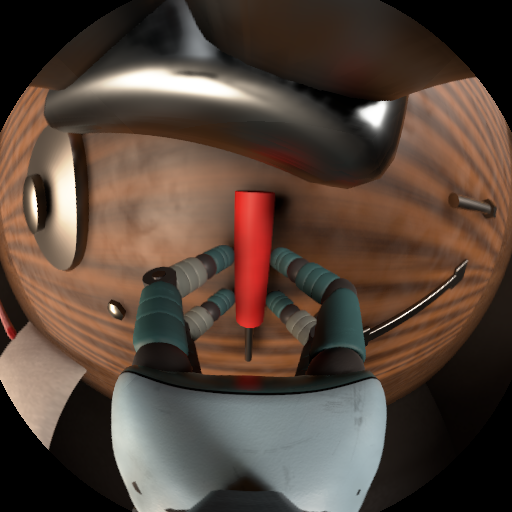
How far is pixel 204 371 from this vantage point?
207 millimetres

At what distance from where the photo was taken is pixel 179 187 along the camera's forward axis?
0.10 m

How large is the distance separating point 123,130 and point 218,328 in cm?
18.0

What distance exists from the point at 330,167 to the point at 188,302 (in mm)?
151

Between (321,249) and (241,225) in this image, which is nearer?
(241,225)

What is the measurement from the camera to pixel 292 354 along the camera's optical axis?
0.606ft

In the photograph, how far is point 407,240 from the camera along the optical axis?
121 mm

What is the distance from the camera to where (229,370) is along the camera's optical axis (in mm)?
203

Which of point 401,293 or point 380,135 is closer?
point 380,135

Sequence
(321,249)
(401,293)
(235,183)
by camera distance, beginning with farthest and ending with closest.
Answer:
(401,293)
(321,249)
(235,183)

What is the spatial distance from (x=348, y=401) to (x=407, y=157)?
173 mm

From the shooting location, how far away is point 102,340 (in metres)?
0.20

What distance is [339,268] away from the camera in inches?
5.23

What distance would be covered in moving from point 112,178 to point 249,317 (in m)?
0.16

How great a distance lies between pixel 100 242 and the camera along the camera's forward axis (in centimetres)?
12.0

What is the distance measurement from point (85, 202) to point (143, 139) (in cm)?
8.5

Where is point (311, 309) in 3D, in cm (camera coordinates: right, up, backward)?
(5.3, -5.1, -15.2)

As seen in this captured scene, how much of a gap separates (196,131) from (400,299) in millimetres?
247

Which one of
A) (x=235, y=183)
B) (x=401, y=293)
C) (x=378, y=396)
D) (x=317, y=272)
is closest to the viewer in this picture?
(x=378, y=396)

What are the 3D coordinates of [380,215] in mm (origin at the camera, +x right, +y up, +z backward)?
(102, 33, -113)

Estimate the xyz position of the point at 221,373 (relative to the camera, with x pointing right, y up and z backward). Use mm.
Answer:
(-51, -173, -208)

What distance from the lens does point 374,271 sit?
0.443 ft

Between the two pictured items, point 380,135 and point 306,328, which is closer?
point 380,135
